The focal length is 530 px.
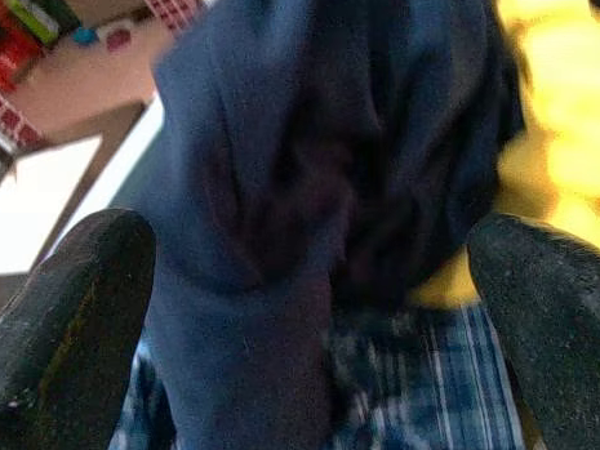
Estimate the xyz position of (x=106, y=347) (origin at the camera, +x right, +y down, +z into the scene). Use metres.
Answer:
(-0.028, 0.018, 0.075)

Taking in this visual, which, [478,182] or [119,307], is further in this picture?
[478,182]

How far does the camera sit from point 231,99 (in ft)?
0.404

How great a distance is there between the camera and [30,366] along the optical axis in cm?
5.9

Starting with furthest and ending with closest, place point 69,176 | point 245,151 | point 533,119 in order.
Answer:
point 69,176
point 533,119
point 245,151

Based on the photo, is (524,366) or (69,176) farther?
(69,176)

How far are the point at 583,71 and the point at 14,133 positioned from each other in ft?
4.125

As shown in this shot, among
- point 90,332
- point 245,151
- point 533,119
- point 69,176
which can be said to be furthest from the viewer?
point 69,176

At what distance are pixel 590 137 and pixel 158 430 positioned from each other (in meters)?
0.176

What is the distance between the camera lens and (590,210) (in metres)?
0.158

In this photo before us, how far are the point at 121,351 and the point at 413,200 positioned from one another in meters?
0.117

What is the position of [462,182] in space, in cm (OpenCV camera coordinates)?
(5.6, -1.4, 18.1)

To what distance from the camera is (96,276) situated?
0.074 m

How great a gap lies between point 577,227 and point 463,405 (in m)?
0.068

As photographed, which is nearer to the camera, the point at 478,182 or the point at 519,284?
the point at 519,284

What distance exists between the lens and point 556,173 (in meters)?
0.166

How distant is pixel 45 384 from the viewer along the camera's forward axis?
60mm

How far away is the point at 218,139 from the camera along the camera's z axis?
0.123m

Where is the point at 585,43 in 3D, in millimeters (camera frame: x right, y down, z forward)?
(99, -63, 181)

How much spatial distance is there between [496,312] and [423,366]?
93 mm

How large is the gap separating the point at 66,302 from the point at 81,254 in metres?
0.011

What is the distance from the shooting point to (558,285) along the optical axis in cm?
7.5

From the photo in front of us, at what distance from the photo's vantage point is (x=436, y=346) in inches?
7.35
